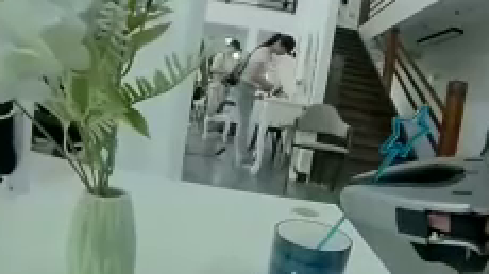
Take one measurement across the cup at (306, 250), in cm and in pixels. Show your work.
True size ≈ 7.3 cm
Edges: (273, 247), (349, 255)
Size in the image = √((349 - 273)² + (255 - 247)²) = 76 px
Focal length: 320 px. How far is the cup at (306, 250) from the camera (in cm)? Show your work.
Distance from the camera = focal length × true size / size in the image = 320 × 7.3 / 76 = 30.7 cm
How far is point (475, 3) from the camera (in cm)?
362.9
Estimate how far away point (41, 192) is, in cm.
53.9
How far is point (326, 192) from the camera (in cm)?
287.9
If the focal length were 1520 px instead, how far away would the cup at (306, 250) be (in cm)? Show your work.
Distance from the camera = focal length × true size / size in the image = 1520 × 7.3 / 76 = 146.0 cm
